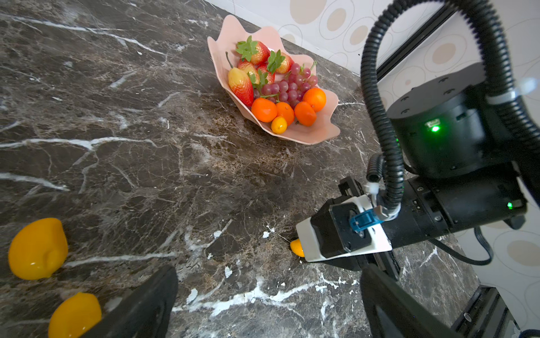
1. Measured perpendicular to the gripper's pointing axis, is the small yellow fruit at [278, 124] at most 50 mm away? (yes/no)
Yes
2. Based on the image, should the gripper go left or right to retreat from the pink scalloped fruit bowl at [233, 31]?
Right
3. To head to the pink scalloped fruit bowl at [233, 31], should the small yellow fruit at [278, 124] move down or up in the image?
Up
